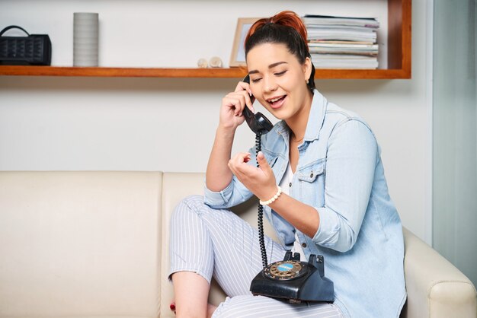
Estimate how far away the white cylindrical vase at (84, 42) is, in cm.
237.5
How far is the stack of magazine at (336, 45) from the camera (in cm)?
232.8
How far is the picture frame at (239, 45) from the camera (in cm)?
238.7
